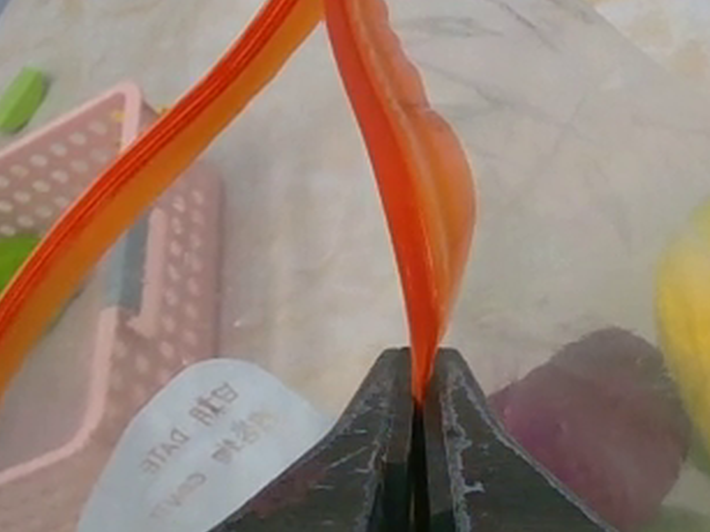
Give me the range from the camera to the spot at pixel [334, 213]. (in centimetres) 51.5 cm
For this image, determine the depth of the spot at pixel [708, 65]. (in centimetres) 42.2 cm
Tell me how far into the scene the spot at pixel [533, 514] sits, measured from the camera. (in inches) 3.4 in
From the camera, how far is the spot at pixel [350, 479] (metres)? 0.095 m
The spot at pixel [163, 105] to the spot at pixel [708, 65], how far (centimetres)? 36.6 cm
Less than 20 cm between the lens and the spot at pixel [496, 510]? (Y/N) Y
